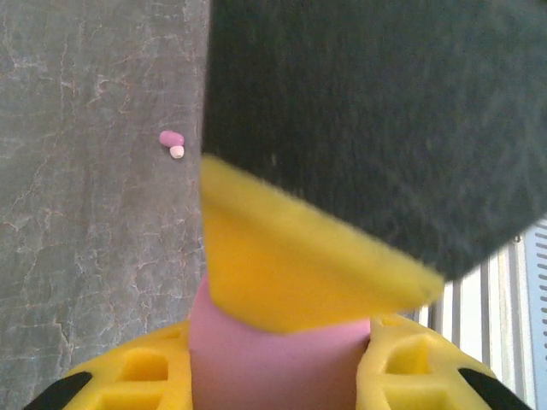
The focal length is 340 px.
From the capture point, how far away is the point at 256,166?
39mm

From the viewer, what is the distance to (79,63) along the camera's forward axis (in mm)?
318

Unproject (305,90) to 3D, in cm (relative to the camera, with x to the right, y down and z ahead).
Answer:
(0.4, -1.3, 3.8)

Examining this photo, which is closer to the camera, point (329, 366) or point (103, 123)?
point (329, 366)

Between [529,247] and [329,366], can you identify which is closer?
[329,366]

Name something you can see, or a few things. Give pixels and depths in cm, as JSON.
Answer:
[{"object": "pink earbud", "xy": [173, 142], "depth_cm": 29.7}, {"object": "pink charging case", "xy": [273, 360], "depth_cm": 7.1}]

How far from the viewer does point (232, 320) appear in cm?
7.0

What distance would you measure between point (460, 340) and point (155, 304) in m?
0.27

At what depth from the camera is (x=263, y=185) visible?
3.9cm

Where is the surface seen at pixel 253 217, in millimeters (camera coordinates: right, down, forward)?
(-2, 1, 41)

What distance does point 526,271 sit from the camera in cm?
33.4

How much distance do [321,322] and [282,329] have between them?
0.01 meters

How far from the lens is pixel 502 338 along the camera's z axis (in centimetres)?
30.7

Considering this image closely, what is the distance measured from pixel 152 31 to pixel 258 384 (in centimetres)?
37.0

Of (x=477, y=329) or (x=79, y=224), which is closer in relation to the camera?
(x=79, y=224)

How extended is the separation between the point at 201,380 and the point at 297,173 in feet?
0.18

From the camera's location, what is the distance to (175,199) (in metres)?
0.29

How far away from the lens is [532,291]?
328 mm
